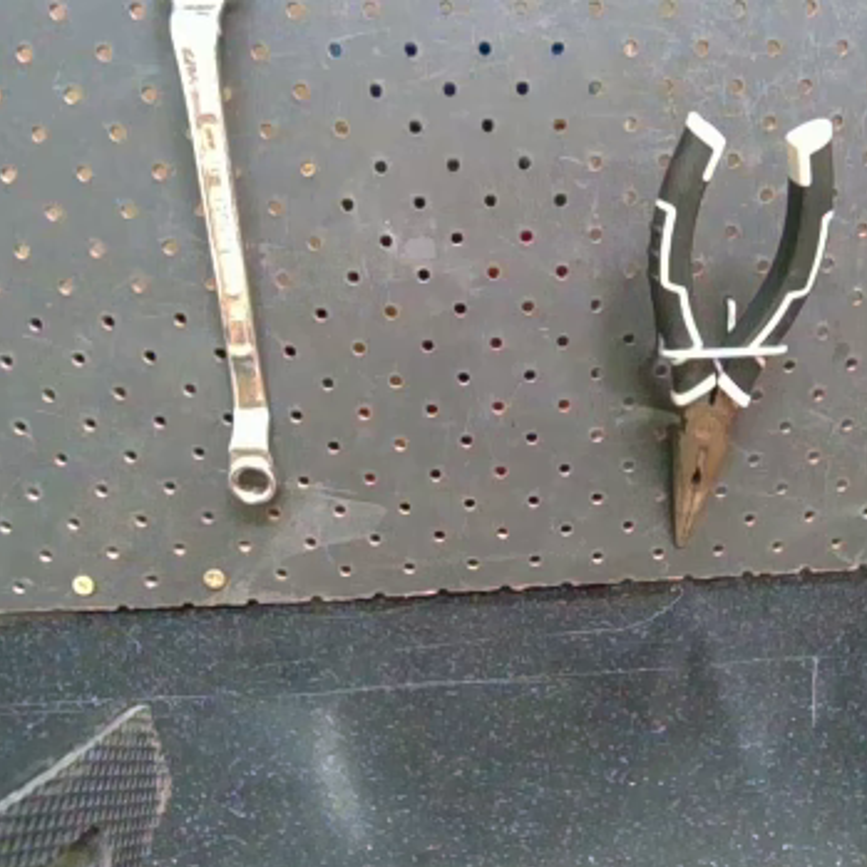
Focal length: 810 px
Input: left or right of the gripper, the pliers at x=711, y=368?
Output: right
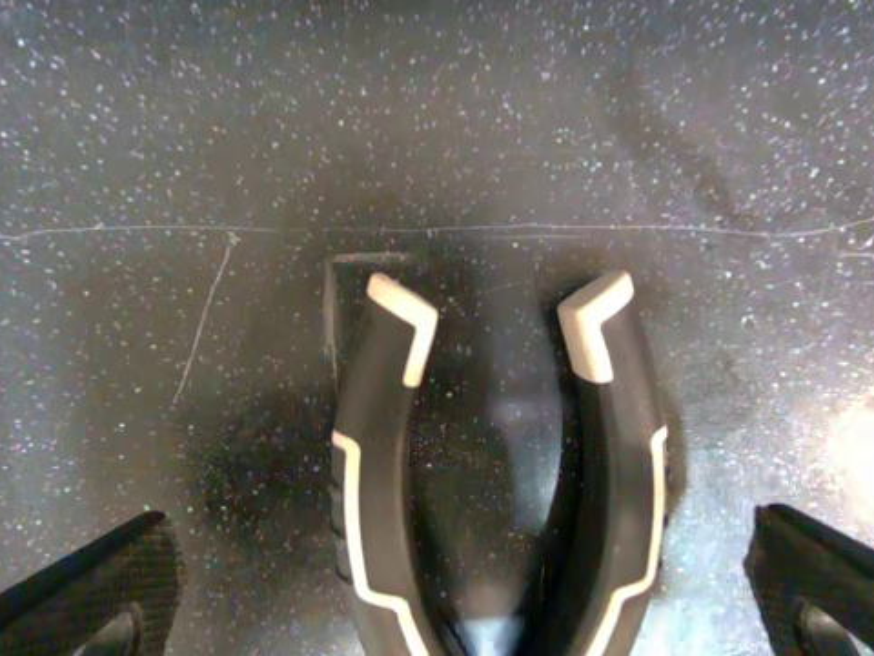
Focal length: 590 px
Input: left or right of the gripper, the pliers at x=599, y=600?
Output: right
